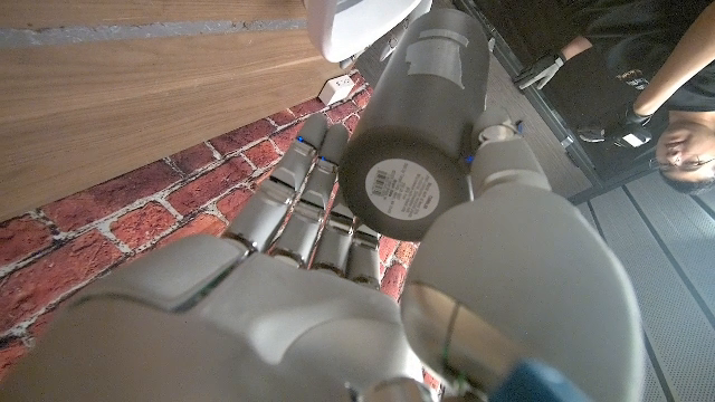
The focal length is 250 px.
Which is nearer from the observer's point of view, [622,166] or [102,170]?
[102,170]

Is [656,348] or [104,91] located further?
[656,348]

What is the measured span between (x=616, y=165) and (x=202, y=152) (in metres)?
2.302

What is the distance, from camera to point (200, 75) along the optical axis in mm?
424

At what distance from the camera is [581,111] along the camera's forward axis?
1.606 metres

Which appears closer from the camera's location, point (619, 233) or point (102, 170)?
point (102, 170)

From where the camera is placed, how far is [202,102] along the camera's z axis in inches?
18.68

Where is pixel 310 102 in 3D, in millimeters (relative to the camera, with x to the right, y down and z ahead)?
(-181, -348, 868)

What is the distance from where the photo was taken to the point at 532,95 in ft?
5.472

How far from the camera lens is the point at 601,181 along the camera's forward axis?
1.678 meters

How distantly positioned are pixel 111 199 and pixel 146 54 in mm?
255

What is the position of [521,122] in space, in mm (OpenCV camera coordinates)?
(1116, -567, 1738)

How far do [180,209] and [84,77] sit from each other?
0.813 ft

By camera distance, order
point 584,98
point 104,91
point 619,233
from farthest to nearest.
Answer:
point 584,98, point 619,233, point 104,91

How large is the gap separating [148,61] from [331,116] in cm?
62.0

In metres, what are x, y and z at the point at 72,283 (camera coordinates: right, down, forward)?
(-0.429, 0.100, 0.367)

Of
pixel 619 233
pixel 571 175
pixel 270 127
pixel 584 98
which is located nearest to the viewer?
pixel 270 127

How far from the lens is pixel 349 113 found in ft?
3.219

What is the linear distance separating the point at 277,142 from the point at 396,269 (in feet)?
1.585

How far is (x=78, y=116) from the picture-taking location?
12.73 inches

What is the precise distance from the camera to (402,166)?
10.3 cm

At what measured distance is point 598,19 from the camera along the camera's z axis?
72.1 cm

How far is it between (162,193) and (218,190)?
0.320 feet
